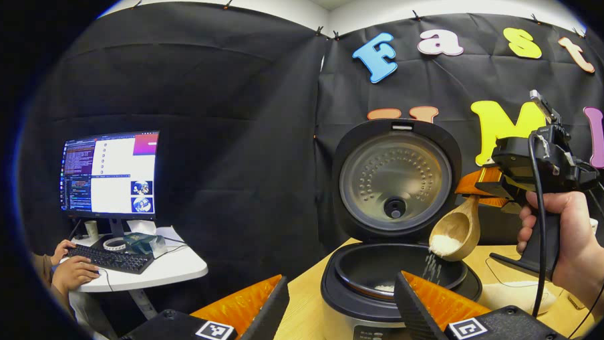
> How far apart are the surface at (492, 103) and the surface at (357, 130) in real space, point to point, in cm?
Roughly 67.8 cm
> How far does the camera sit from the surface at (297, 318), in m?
Roughly 0.304 m
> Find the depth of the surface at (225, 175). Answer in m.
Roughly 0.834 m
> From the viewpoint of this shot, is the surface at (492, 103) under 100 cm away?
Yep
